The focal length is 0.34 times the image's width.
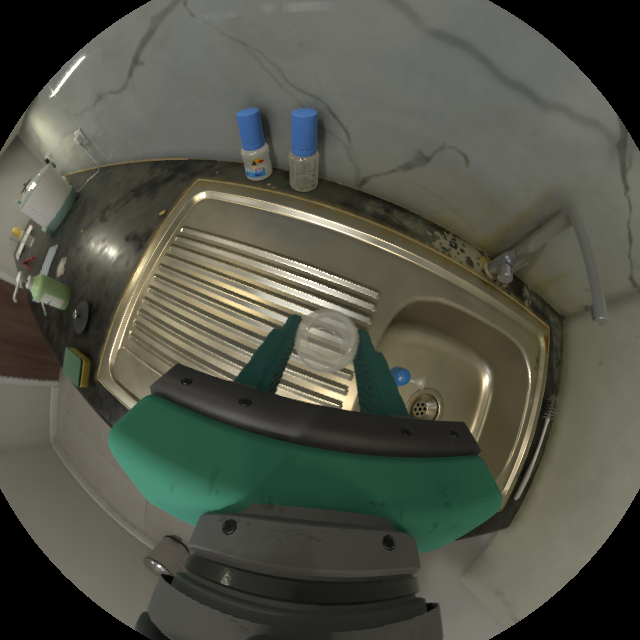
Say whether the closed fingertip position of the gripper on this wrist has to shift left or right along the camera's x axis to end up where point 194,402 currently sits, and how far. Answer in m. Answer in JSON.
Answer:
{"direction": "left", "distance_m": 0.048}

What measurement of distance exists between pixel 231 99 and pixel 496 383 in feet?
2.948

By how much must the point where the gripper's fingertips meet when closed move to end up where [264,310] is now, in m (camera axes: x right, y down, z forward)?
(-0.093, -0.028, 0.124)

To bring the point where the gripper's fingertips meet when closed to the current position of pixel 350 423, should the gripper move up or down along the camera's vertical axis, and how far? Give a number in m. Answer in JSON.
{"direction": "down", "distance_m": 0.023}

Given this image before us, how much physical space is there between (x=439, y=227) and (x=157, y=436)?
1.672ft

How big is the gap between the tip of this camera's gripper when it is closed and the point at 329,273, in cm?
16.8

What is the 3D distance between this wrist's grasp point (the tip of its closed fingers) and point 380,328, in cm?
16.0

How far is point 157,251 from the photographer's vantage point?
342 millimetres

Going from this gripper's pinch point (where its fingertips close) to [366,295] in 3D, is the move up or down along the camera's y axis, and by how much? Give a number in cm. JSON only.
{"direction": "up", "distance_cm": 5.3}

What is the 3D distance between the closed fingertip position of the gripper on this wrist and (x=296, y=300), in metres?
0.148

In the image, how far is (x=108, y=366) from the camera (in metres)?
0.281

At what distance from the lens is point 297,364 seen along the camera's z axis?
1.052ft

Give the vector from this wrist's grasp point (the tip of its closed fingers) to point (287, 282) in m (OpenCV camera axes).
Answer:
(-0.060, -0.074, 0.140)

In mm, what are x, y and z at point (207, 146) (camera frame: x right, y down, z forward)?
(-271, -417, 357)

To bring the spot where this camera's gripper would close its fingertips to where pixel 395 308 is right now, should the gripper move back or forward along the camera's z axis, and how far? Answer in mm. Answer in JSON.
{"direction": "forward", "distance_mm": 141}

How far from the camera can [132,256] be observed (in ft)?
1.097

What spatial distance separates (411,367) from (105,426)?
6.904ft

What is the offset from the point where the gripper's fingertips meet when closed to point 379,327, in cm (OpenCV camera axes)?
(8.8, -0.1, 13.3)

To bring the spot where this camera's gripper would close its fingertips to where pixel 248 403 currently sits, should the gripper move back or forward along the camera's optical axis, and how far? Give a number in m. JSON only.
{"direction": "back", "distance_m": 0.141}

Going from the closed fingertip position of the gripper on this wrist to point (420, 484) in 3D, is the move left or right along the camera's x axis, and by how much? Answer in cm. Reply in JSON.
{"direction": "right", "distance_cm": 2.2}
